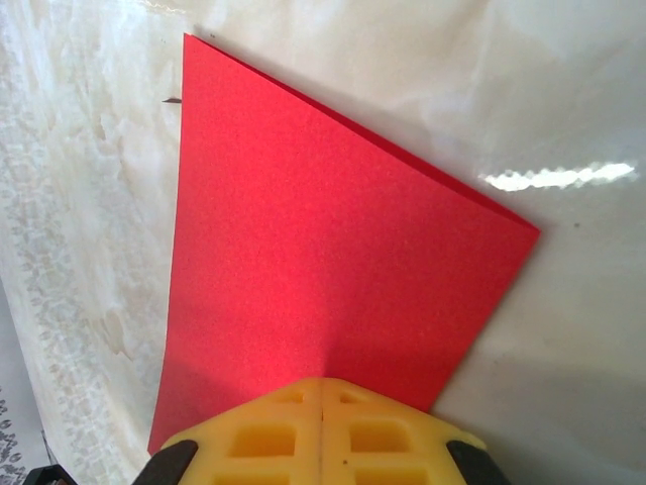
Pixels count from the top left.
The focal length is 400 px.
Input: Tell me the distance from the camera to the paper @ [323, 231].
Output: 8.0 cm or so.
Input: Depth to point [149, 278], please.
Output: Its depth is about 15.8 cm.
Input: How far off is point [94, 44] from whoever took this picture?
Output: Around 14.7 cm.
Input: the depth at point [533, 412]?
Output: 6.0 cm or so.
